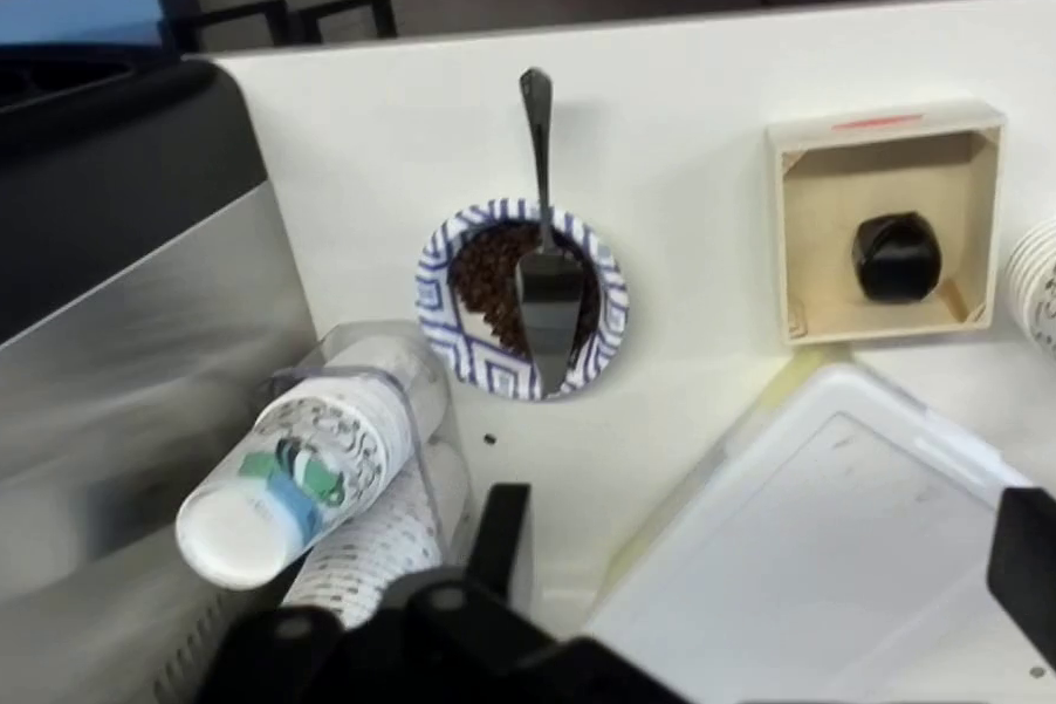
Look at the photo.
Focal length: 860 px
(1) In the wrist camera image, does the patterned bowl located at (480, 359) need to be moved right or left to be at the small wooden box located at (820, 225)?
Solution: right
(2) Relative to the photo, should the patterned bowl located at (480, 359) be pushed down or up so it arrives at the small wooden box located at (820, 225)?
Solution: up
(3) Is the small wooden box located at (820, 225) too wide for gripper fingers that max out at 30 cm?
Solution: no
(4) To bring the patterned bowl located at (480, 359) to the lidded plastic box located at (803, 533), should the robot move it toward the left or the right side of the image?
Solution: right
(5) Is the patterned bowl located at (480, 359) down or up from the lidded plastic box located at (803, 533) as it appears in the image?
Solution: up
